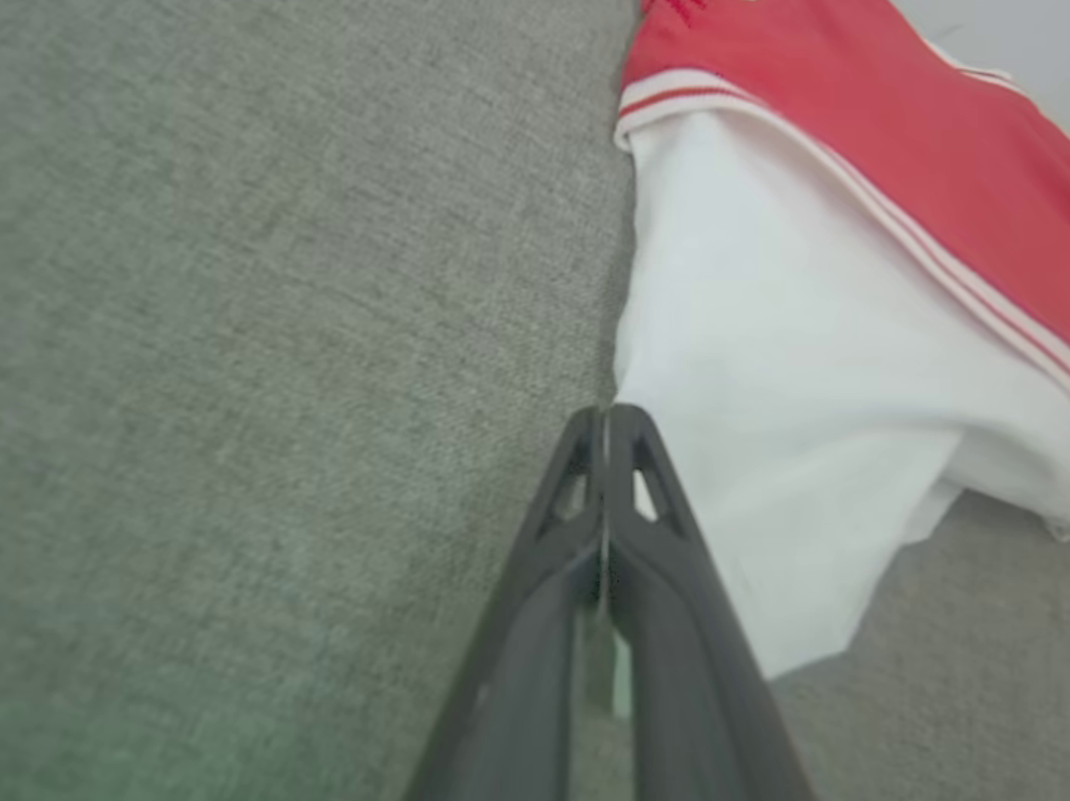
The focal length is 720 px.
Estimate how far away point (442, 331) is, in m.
0.116
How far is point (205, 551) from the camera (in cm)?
8.9
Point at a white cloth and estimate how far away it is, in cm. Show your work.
Location: (842, 405)
Edges: (691, 112), (920, 539)
Apparent size = sqrt((920 - 691)^2 + (539 - 112)^2) = 485 px
Actual size ≈ 10.3 cm
Distance from the camera = focal length * actual size / apparent size = 720 * 10.3 / 485 = 15.3 cm
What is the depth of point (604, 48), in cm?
17.5
